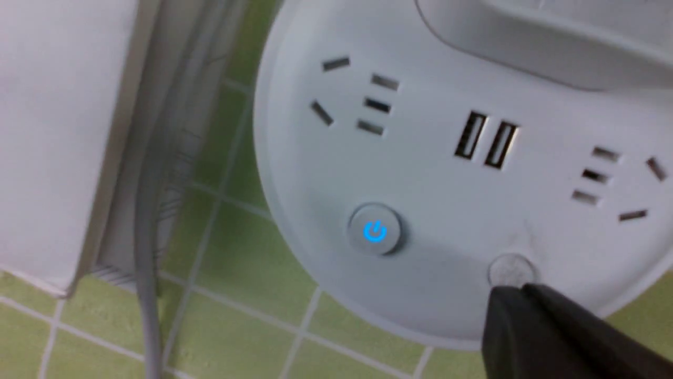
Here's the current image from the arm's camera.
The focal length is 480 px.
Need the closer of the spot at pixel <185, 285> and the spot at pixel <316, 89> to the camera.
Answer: the spot at pixel <316, 89>
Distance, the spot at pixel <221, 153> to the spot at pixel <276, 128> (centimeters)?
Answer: 4.3 cm
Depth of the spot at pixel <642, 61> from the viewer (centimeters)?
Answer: 11.9 cm
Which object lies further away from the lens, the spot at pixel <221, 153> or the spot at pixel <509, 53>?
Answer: the spot at pixel <221, 153>
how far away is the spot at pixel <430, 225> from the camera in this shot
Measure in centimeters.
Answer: 14.1 cm
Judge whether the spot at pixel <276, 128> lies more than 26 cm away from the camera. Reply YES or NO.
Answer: NO
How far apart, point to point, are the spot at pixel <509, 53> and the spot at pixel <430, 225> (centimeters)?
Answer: 5.1 cm
